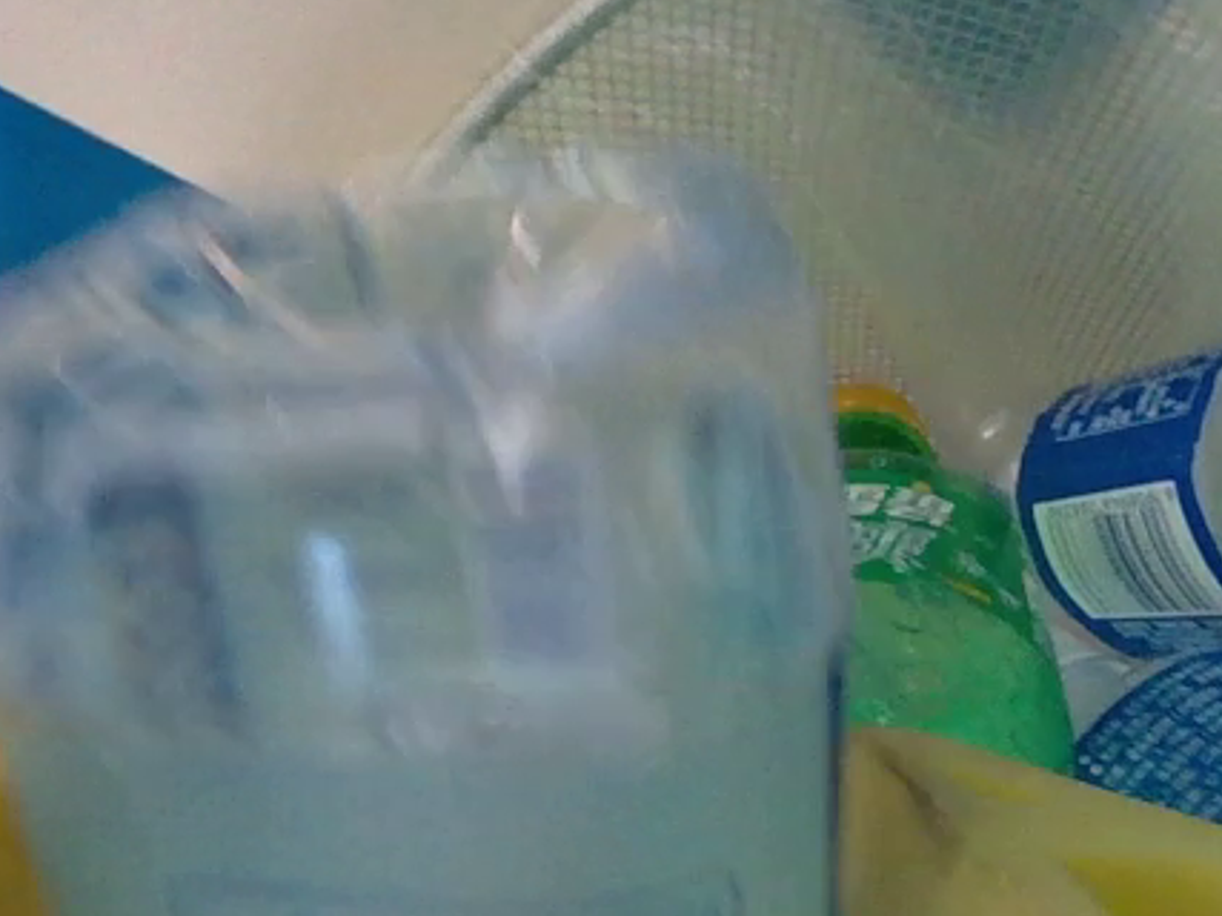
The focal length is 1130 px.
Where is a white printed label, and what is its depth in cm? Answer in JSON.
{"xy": [1120, 548], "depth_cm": 19.9}
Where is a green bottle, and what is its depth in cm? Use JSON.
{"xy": [948, 656], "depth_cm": 17.0}
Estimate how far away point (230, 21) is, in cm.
23.3
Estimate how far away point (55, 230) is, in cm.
26.4
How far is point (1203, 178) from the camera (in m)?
0.186
